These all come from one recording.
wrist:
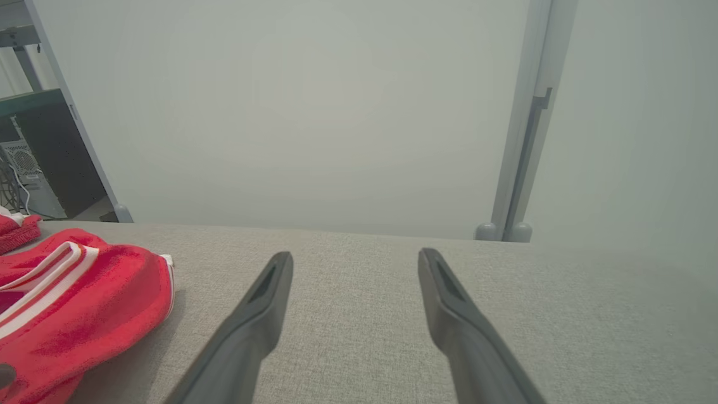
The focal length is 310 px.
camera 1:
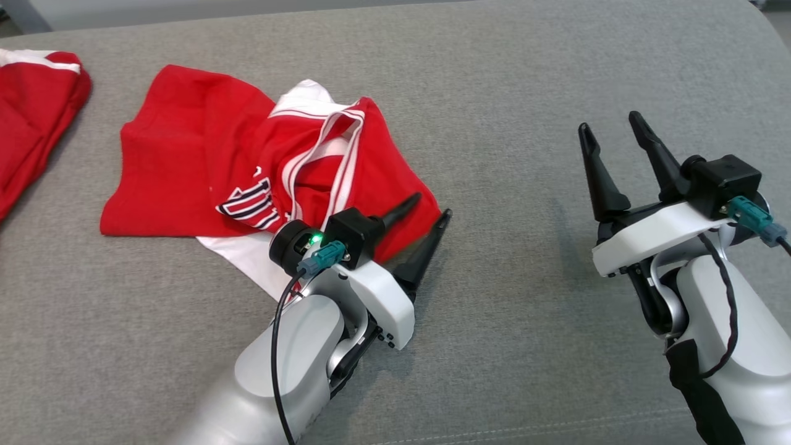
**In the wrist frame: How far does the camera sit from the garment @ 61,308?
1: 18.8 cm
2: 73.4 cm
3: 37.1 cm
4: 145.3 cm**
1

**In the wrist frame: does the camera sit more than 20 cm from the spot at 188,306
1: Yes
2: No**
1

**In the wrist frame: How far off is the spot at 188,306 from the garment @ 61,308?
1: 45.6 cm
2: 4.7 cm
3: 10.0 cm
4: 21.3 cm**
3

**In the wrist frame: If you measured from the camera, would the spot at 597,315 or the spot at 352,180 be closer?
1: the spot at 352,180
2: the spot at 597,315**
2

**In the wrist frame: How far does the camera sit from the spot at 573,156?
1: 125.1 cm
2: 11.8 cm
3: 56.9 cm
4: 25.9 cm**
3

